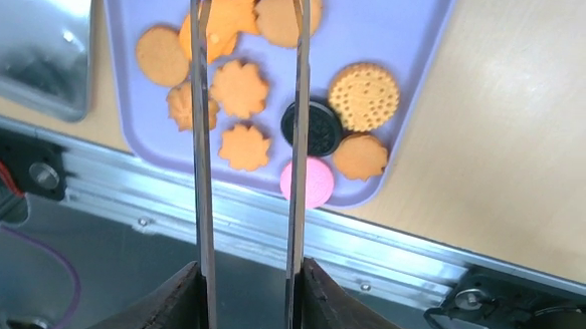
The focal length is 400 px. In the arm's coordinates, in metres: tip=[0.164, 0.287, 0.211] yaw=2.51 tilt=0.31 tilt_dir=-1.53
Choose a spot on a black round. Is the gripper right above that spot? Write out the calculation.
Black round: at (326, 127)
Where the gripper would land: (307, 100)
Error right in the image ~ 0.017 m
Error up in the image ~ -0.011 m
Image right, in the arm's axes = (cos(yaw), sin(yaw)) = (cos(2.51), sin(2.51)) = (-0.807, 0.590)
Image up, in the arm's axes = (-sin(yaw), cos(yaw)) = (-0.590, -0.807)
Move = error right * image right + error up * image up = 0.017 * (-0.807, 0.590) + (-0.011) * (-0.590, -0.807) = (-0.007, 0.019) m
New position = tip + move = (0.164, 0.287) + (-0.007, 0.019) = (0.157, 0.306) m
Distance to move = sqrt((-0.007)**2 + 0.019**2) = 0.02025 m
Lined up (within 0.02 m)? 0.02025 >= 0.02, so no
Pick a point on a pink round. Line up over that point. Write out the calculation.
Pink round: at (321, 183)
Where the gripper would land: (307, 100)
Error right in the image ~ 0.016 m
Error up in the image ~ -0.064 m
Image right, in the arm's axes = (cos(yaw), sin(yaw)) = (cos(2.51), sin(2.51)) = (-0.807, 0.590)
Image up, in the arm's axes = (-sin(yaw), cos(yaw)) = (-0.590, -0.807)
Move = error right * image right + error up * image up = 0.016 * (-0.807, 0.590) + (-0.064) * (-0.590, -0.807) = (0.025, 0.061) m
New position = tip + move = (0.164, 0.287) + (0.025, 0.061) = (0.189, 0.348) m
Distance to move = sqrt(0.025**2 + 0.061**2) = 0.066 m
Already lined up (within 0.02 m)? 0.066 >= 0.02, so no
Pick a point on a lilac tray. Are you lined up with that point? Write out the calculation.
Lilac tray: at (386, 20)
Where the gripper would land: (307, 100)
Error right in the image ~ 0.048 m
Error up in the image ~ 0.058 m
Image right, in the arm's axes = (cos(yaw), sin(yaw)) = (cos(2.51), sin(2.51)) = (-0.807, 0.590)
Image up, in the arm's axes = (-sin(yaw), cos(yaw)) = (-0.590, -0.807)
Move = error right * image right + error up * image up = 0.048 * (-0.807, 0.590) + 0.058 * (-0.590, -0.807) = (-0.073, -0.018) m
New position = tip + move = (0.164, 0.287) + (-0.073, -0.018) = (0.091, 0.269) m
Distance to move = sqrt((-0.073)**2 + (-0.018)**2) = 0.075 m
Lined up (within 0.02 m)? 0.075 >= 0.02, so no
